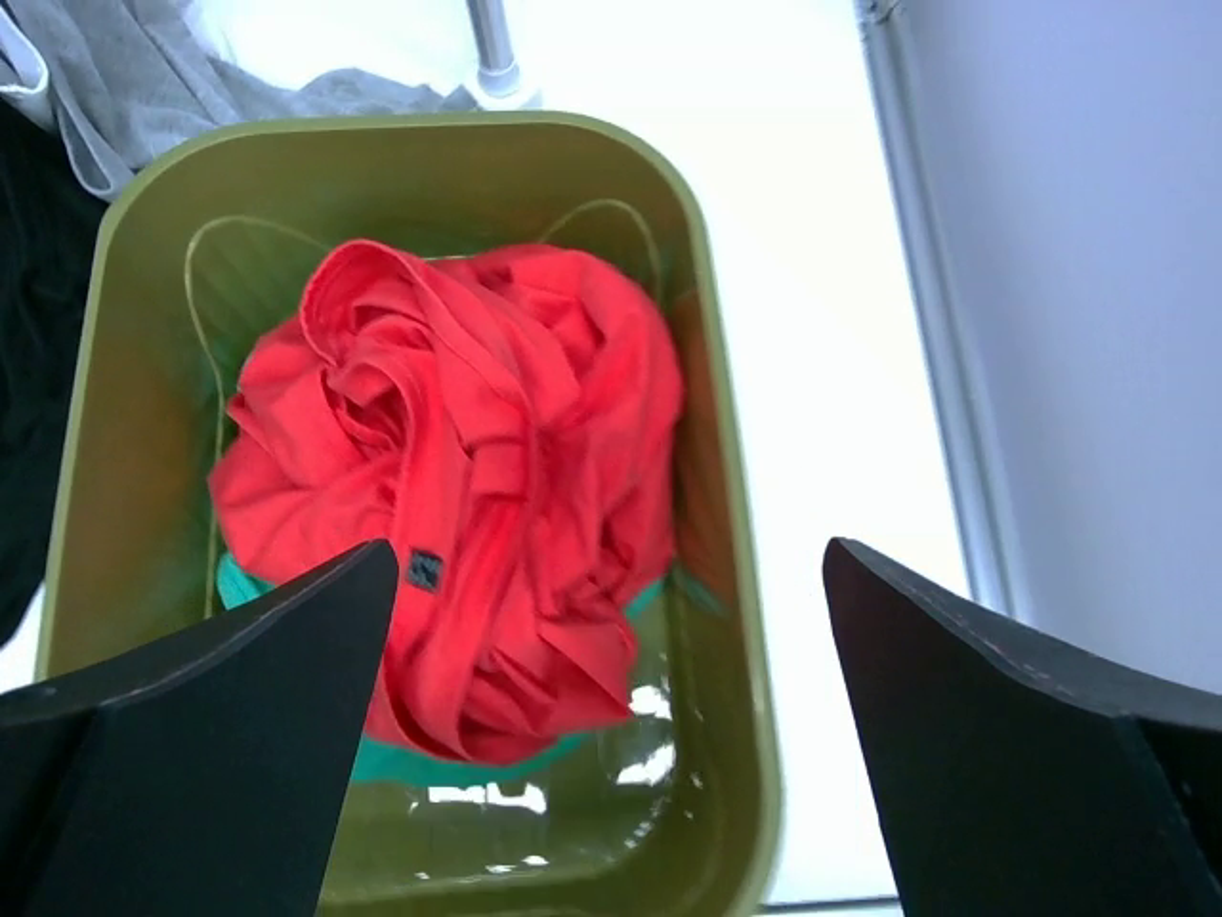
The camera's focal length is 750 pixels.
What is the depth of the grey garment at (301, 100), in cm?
47.5
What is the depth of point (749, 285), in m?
0.538
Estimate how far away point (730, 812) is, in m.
0.306
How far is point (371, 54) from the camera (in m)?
0.581
